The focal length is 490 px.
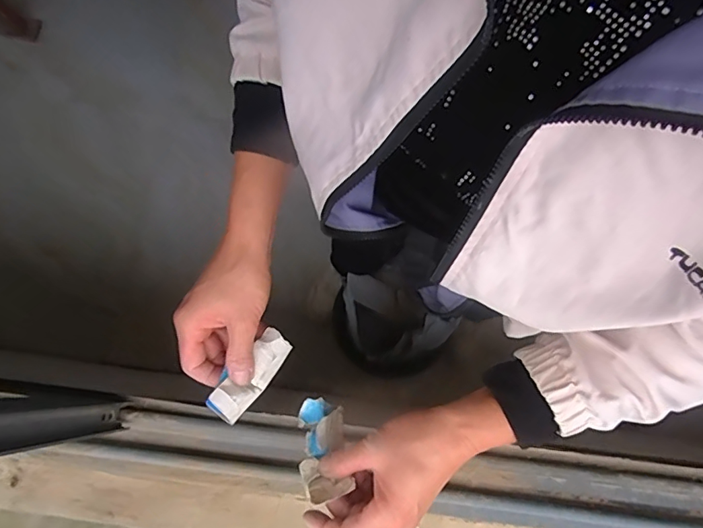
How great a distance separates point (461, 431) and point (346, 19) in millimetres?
295

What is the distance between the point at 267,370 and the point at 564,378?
0.819ft

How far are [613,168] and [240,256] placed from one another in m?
0.283

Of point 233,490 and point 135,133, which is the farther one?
point 135,133

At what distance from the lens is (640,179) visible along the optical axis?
227 millimetres

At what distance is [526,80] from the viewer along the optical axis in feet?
0.787

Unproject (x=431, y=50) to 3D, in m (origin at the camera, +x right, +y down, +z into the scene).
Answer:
(0.040, -0.107, 0.246)

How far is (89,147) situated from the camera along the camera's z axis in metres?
1.855

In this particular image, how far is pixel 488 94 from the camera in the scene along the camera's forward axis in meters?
0.256

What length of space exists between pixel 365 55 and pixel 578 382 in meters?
0.265

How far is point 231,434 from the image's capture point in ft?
1.771

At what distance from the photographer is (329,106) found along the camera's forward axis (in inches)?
12.87

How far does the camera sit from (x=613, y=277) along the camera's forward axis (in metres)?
0.264

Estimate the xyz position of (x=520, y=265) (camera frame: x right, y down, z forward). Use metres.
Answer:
(0.102, 0.001, 0.297)

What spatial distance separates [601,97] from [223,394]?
353 mm

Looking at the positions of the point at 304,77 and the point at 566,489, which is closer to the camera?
the point at 304,77

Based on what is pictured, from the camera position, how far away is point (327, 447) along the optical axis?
43.1 centimetres

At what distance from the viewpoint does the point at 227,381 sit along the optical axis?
431 mm

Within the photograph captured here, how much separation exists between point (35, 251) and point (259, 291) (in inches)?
59.12

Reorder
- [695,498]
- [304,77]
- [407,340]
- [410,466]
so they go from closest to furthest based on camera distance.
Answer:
[304,77], [410,466], [695,498], [407,340]

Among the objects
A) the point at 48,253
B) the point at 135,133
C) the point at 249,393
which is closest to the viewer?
the point at 249,393

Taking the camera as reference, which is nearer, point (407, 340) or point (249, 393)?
point (249, 393)

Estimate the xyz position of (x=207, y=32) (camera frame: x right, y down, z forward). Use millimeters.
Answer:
(-581, -932, 1985)
